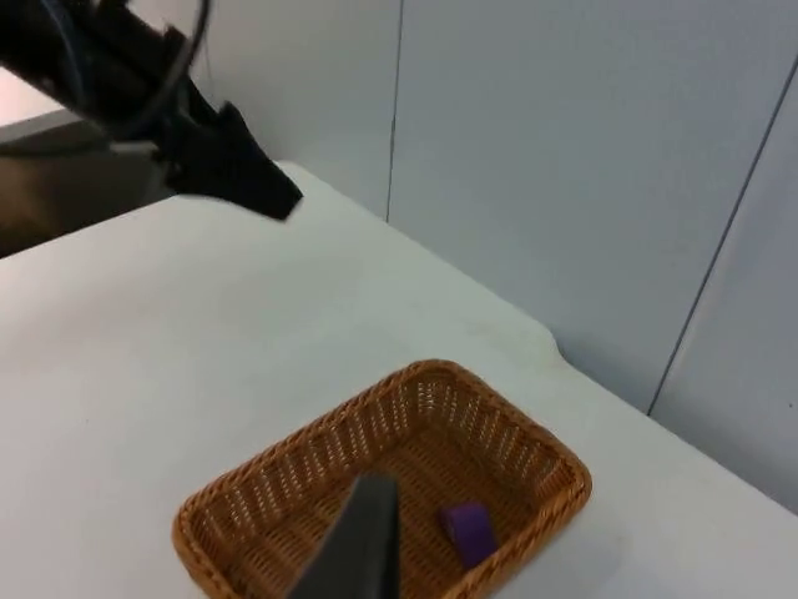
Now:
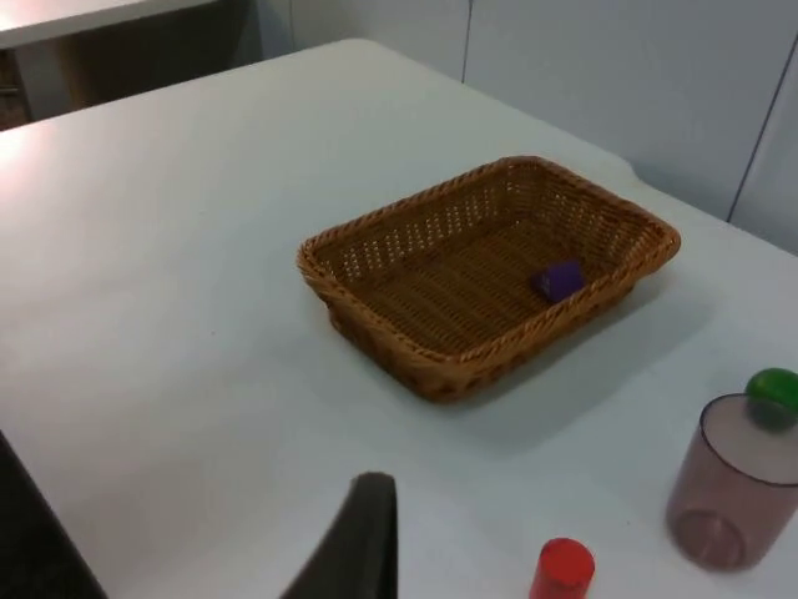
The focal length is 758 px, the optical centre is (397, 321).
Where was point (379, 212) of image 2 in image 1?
[271, 452]
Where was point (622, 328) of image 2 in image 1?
[532, 576]
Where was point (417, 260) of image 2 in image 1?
[317, 489]
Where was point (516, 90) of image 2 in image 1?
[440, 240]
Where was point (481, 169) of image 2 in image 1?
[389, 379]
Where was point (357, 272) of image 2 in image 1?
[247, 519]
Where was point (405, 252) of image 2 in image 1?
[303, 485]
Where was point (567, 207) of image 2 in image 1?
[480, 419]
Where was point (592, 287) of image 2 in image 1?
[495, 561]
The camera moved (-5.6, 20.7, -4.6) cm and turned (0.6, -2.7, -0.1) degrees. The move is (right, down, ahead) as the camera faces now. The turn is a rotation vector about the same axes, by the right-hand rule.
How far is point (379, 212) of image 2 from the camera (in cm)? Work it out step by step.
In image 1: (271, 452)
Lens distortion: small
Corrected for the turn = (271, 452) rotated by (-0.6, 2.7, 0.1) degrees = (307, 459)
Parallax in y = 459 − 212 = 247 px
Pixels from centre = 459 − 321 = 138 px
Depth = (focal length × move down − pixels from centre × move ahead) ÷ parallax = (758 × 20.7 − 138 × (-4.6)) ÷ 247 = (15690.6 − (-634.8)) ÷ 247 = 16325.4 ÷ 247 = 66.1 cm
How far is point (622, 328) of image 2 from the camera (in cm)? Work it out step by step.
In image 1: (532, 576)
Lens distortion: small
Corrected for the turn = (532, 576) rotated by (-0.6, 2.7, 0.1) degrees = (569, 588)
Parallax in y = 588 − 328 = 260 px
Pixels from centre = 588 − 321 = 267 px
Depth = (focal length × move down − pixels from centre × move ahead) ÷ parallax = (758 × 20.7 − 267 × (-4.6)) ÷ 260 = (15690.6 − (-1228.2)) ÷ 260 = 16918.8 ÷ 260 = 65.1 cm
